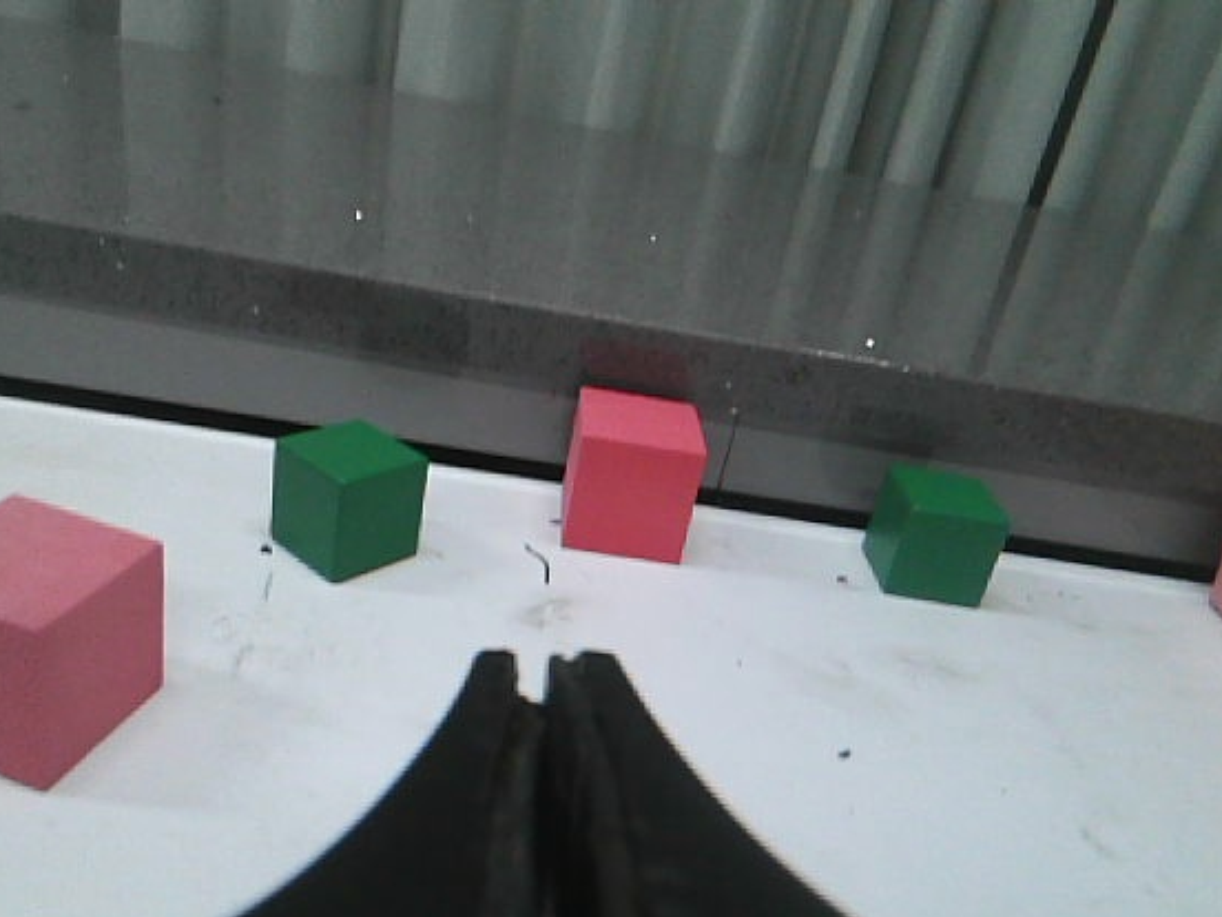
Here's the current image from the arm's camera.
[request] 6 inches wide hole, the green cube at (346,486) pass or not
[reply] yes
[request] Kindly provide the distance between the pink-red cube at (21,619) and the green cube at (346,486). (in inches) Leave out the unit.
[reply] 5.9
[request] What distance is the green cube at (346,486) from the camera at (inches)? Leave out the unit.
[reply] 17.4
